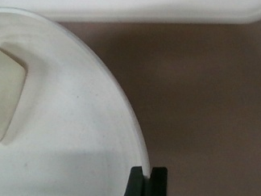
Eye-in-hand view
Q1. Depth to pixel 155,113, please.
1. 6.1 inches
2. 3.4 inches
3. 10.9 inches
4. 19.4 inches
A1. 3. 10.9 inches

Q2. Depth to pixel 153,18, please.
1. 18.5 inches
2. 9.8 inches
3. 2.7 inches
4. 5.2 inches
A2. 2. 9.8 inches

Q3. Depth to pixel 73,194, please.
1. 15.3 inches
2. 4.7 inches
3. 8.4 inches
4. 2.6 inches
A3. 3. 8.4 inches

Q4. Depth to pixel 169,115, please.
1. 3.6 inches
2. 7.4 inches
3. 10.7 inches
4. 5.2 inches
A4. 3. 10.7 inches

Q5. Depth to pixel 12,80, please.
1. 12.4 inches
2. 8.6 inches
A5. 2. 8.6 inches

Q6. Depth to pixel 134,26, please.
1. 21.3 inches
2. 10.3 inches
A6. 2. 10.3 inches

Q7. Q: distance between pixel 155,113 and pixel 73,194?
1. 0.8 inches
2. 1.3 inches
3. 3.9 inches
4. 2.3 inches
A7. 3. 3.9 inches

